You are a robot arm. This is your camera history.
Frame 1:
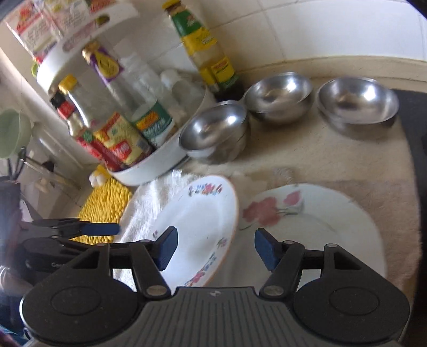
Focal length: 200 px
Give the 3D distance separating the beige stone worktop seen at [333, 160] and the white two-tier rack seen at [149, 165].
I'd say 28.0 centimeters.

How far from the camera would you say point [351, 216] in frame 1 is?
About 13.8 centimeters from the camera.

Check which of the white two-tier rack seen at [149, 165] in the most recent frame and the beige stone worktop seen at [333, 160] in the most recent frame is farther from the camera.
I'd go with the white two-tier rack.

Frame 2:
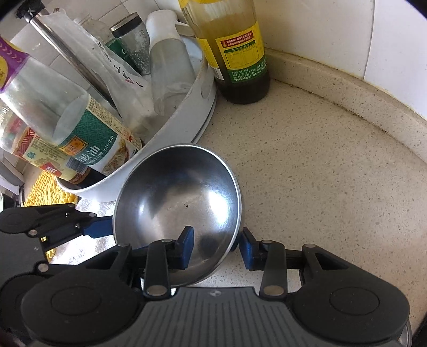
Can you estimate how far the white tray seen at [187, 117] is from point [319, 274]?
approx 17.5 centimeters

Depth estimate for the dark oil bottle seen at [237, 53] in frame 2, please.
Around 15.9 centimeters.

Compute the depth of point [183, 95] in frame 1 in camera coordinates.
Roughly 38.3 centimeters.

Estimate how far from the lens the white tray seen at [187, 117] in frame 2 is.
Its depth is about 18.7 centimeters.

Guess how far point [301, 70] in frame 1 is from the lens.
32.1 centimeters.

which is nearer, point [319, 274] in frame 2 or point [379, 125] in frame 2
Point [319, 274] in frame 2 is closest.

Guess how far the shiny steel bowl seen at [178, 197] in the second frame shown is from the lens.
About 17.1 centimeters from the camera.

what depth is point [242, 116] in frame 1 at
Its depth is about 26.6 centimeters.

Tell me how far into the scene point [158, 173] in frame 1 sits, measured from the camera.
34.1 centimeters or so.

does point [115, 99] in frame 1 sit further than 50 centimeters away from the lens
Nope

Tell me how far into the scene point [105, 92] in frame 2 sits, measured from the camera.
19.4 centimeters from the camera.

